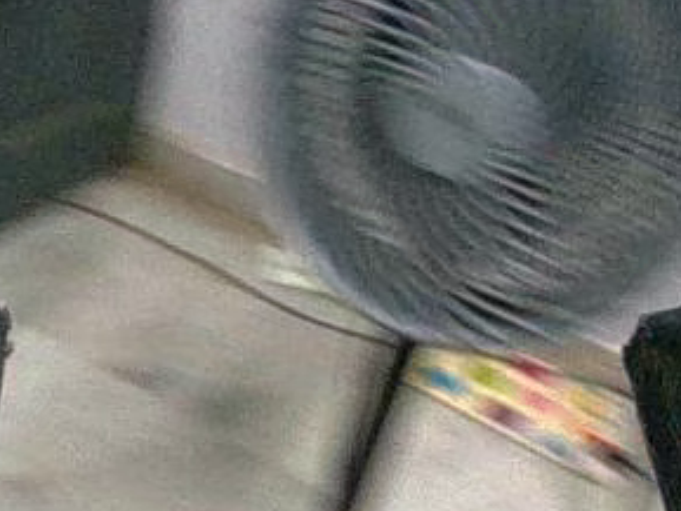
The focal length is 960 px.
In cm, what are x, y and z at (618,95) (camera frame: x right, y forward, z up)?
(13.2, 48.2, 7.6)

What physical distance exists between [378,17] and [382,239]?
0.118 m

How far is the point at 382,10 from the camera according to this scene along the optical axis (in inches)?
19.92

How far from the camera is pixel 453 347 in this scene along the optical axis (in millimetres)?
532

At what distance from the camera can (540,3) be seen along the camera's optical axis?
1.579 ft

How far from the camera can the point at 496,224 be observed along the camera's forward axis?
0.515m

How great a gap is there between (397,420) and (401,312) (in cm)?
21.6

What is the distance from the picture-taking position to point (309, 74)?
20.87 inches

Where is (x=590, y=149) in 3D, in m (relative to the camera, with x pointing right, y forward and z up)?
(0.121, 0.491, 0.051)

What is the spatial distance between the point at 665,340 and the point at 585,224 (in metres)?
0.410

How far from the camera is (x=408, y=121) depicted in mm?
515

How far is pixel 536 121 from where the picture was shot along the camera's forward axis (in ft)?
1.613

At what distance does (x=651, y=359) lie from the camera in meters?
0.103

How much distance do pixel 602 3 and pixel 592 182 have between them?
0.085 meters

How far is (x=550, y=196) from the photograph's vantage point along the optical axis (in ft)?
1.642

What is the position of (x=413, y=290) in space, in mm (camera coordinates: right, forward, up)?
(39, 537, -20)
